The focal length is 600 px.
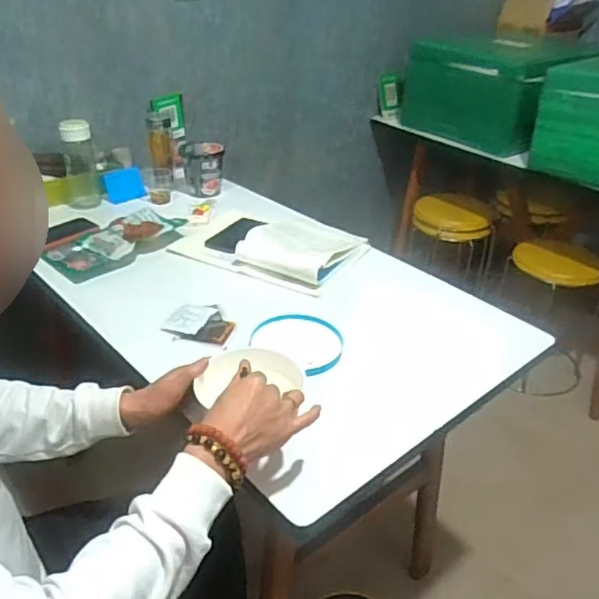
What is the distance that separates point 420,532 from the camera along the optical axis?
142.8 cm

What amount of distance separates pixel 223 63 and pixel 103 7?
0.390 meters

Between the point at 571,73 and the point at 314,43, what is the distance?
78.9 centimetres

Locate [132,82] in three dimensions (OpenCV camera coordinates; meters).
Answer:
(-0.455, -0.593, 1.630)

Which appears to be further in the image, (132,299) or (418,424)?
(132,299)

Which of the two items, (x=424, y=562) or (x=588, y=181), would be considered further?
(x=588, y=181)

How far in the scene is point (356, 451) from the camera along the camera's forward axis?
803mm

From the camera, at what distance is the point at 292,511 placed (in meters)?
0.719

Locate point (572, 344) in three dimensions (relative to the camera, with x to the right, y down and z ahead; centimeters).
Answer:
(98.2, 16.2, 214.8)

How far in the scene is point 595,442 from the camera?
1.926 metres

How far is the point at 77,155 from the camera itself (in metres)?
1.428

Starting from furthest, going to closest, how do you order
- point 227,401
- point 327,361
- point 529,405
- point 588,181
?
point 529,405
point 588,181
point 327,361
point 227,401

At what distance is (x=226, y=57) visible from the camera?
5.814 feet

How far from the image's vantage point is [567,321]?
2134 mm

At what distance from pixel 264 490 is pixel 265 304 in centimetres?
40.3

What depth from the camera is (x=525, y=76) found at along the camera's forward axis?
176.2 cm

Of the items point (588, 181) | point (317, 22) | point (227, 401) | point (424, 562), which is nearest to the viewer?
point (227, 401)

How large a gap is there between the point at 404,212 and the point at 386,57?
0.593 metres

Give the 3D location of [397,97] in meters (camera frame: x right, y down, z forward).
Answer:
(0.364, -0.749, 2.221)

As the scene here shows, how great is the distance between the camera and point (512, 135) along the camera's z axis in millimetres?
1892

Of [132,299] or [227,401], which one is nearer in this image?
[227,401]

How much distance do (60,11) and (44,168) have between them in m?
0.381

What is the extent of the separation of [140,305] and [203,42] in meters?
0.983
